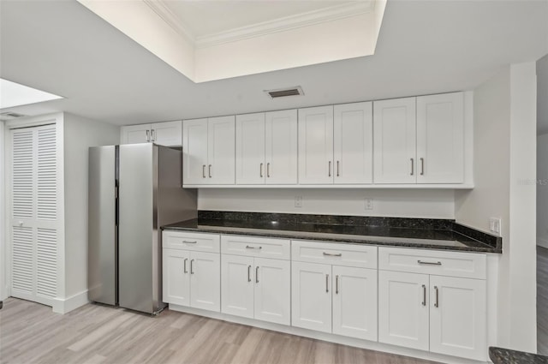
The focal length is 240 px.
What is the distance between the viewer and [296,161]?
258 cm

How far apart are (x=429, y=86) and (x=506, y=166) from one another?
0.82 m

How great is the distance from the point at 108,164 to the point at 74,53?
1.51 metres

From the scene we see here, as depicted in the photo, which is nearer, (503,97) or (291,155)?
(503,97)

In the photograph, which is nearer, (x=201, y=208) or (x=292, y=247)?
(x=292, y=247)

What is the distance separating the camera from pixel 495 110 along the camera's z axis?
1.79 metres

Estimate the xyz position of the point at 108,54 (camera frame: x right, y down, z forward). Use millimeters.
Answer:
(-1020, -785, 1505)

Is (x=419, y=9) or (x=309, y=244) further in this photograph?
(x=309, y=244)

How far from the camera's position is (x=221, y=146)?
9.34 ft

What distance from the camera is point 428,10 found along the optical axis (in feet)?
3.75

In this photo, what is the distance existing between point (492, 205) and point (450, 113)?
841mm

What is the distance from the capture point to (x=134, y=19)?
1369 mm

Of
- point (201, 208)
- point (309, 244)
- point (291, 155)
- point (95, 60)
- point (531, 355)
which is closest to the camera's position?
point (531, 355)

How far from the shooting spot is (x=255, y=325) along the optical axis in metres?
2.37

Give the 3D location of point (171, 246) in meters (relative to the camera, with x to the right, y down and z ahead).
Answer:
(-1.09, 0.69, 2.61)

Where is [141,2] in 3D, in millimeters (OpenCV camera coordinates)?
(-771, -1048, 1425)

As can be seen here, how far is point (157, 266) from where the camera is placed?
8.52 feet

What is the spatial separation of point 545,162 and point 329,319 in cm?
244

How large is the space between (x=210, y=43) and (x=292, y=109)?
3.43 feet

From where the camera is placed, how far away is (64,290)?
2.64 m

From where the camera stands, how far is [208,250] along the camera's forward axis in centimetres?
248

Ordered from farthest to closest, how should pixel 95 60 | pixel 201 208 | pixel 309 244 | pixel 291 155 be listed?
pixel 201 208 > pixel 291 155 > pixel 309 244 > pixel 95 60

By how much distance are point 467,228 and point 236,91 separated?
2.34 m
